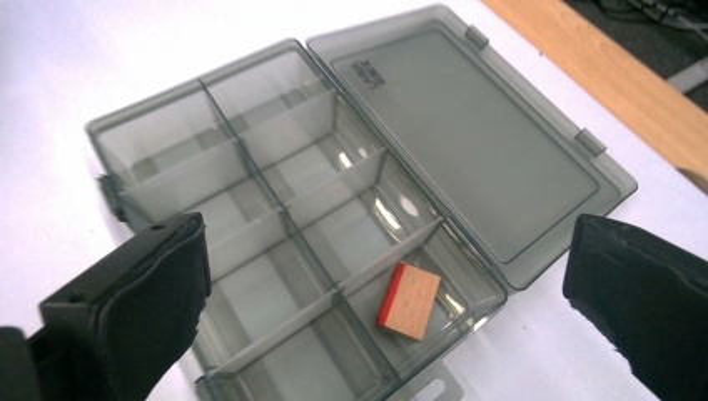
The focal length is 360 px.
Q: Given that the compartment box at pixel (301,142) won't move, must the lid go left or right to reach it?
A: left
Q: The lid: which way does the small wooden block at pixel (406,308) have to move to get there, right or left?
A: right
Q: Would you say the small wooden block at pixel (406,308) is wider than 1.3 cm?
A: Yes.
